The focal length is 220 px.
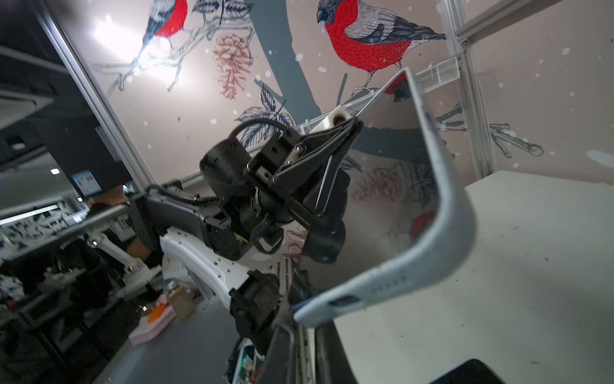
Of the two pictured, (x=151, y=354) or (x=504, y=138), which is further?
(x=504, y=138)

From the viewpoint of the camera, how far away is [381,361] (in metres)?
0.338

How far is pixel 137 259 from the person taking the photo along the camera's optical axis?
3.483ft

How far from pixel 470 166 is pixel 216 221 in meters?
0.831

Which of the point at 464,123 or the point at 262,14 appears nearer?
the point at 262,14

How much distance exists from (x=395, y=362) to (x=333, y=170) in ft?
1.061

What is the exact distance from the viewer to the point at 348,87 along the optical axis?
2.199 ft

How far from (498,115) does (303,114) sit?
584 mm

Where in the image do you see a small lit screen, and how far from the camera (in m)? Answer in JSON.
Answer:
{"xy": [85, 181], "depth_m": 0.671}

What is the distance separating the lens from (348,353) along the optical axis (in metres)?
0.371

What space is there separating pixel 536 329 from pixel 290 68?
72.0 centimetres

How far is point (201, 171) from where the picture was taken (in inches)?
10.72

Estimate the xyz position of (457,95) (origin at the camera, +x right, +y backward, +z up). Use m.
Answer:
(0.489, -0.698, 0.282)

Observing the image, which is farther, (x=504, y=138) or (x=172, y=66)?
(x=504, y=138)

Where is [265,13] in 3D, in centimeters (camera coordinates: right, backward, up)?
(-11.4, -61.2, 46.4)

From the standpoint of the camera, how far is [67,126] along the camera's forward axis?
2.124ft

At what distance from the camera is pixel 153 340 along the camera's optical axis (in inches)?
24.88

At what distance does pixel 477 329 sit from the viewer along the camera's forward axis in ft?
1.052
